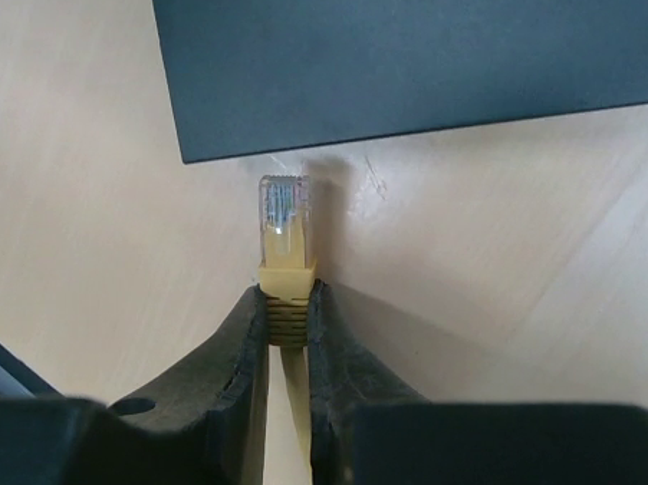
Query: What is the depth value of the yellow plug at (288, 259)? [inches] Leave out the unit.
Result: 5.3
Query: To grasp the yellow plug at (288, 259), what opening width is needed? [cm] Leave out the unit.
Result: 1.3
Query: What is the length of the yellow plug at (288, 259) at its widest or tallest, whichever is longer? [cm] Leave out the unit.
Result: 3.8
